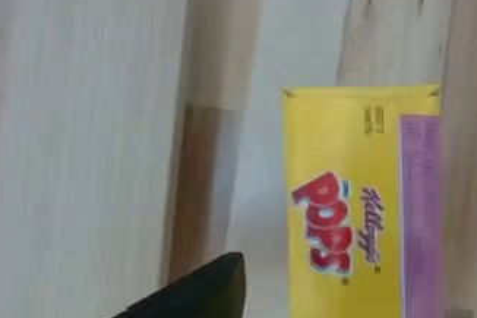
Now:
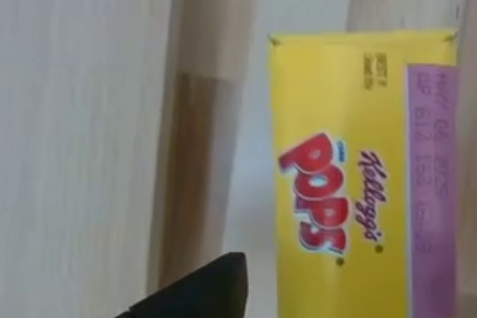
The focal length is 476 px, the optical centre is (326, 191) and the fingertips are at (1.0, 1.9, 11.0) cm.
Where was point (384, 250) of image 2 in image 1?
[382, 270]
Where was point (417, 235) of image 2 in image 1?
[410, 258]
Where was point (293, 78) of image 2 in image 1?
[304, 125]
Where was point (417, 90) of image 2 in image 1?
[409, 136]
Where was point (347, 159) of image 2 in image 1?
[351, 194]
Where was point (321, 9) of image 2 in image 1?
[316, 46]
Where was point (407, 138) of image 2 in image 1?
[400, 176]
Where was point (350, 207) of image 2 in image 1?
[353, 235]
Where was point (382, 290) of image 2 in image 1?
[380, 305]
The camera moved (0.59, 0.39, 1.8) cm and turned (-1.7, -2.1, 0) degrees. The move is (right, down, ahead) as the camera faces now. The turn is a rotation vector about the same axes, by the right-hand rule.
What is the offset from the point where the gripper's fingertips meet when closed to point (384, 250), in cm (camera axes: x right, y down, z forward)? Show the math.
Same point in image 1: (382, 270)
Lens distortion: small
Corrected for the turn = (382, 270) rotated by (1.7, 2.1, 0) degrees = (399, 256)
Parallax in x = 399 - 384 = 15 px
Pixels from centre = 399 - 326 = 73 px
Depth = (focal length × move right - pixels from centre × move ahead) / parallax = (476 × 0.59 - 73 × 1.8) / 15 = (280.84 - 131.4) / 15 = 149.44 / 15 = 10.0 cm
Right of the camera = (x - centre x) × depth / focal length = (384 - 326) × 10.0 / 476 = 1.2 cm
Down from the camera = (y - centre y) × depth / focal length = (250 - 191) × 10.0 / 476 = 1.2 cm
Offset = (right, down, depth) - fingertips = (1.2, 1.2, 10.0) - (1.0, 1.9, 11.0) = (0.2, -0.7, -1.0) cm
Between the fingers? yes
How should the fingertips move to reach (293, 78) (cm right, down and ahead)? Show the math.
Same point in image 1: (304, 125)
Lens distortion: small
Corrected for the turn = (304, 125) rotated by (1.7, 2.1, 0) degrees = (321, 111)
Parallax in y = 111 - 78 = 33 px
Pixels from centre = 111 - 191 = -80 px
Depth = (focal length × move down - pixels from centre × move ahead) / parallax = (476 × 0.39 - (-80) × 1.8) / 33 = (185.64 - (-144)) / 33 = 329.64 / 33 = 10.0 cm
Right of the camera = (x - centre x) × depth / focal length = (293 - 326) × 10.0 / 476 = -0.7 cm
Down from the camera = (y - centre y) × depth / focal length = (78 - 191) × 10.0 / 476 = -2.4 cm
Offset = (right, down, depth) - fingertips = (-0.7, -2.4, 10.0) - (1.0, 1.9, 11.0) = (-1.7, -4.3, -1.0) cm
Between the fingers? no
